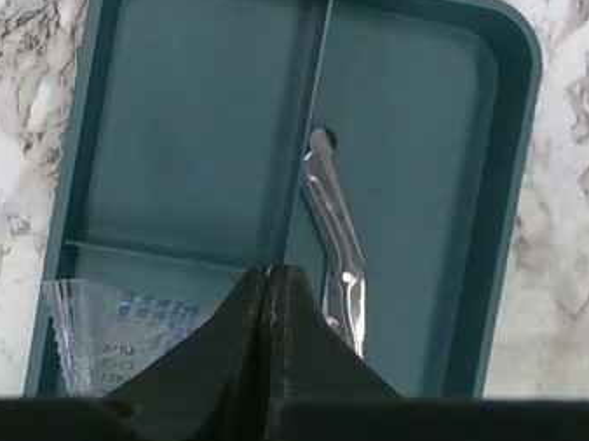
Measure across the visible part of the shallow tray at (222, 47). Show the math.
True size ≈ 15.8 cm
Edge pixels: (71, 114), (512, 210)
Size in pixels = √((512 - 71)² + (210 - 114)²) = 451 px
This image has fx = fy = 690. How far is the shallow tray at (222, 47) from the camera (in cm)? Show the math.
Distance from the camera = focal length · true size / size in pixels = 690 · 15.8 / 451 = 24.2 cm
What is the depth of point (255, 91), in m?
0.256
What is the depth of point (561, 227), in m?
0.274
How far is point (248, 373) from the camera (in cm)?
8.8
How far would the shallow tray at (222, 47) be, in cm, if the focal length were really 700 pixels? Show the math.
Distance from the camera = focal length · true size / size in pixels = 700 · 15.8 / 451 = 24.5 cm
